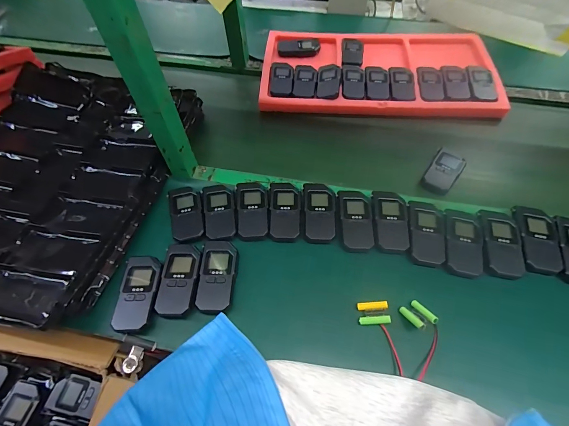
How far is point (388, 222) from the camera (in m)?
0.51
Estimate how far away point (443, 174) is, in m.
0.58
